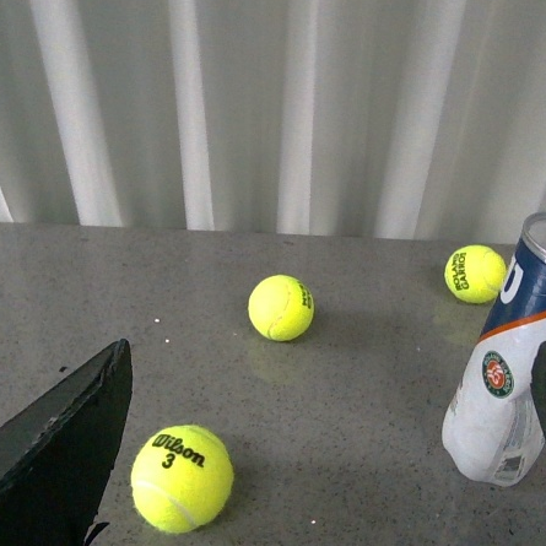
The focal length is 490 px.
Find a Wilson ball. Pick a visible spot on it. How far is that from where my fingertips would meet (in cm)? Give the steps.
Where the fingertips would meet: at (326, 362), depth ≈ 10.2 cm
Wilson ball: at (183, 479), depth ≈ 31.1 cm
Ahead = object depth − fingertip depth = 31.1 − 10.2 = 20.9 cm
Right of the fingertips ≈ -7.3 cm
Down from the fingertips ≈ 11.9 cm
Distance = √(ahead² + right² + down²) = √(20.9² + (-7.3)² + 11.9²) = 25.1 cm
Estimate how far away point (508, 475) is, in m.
0.372
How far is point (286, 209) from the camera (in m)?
0.706
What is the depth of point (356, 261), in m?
0.663
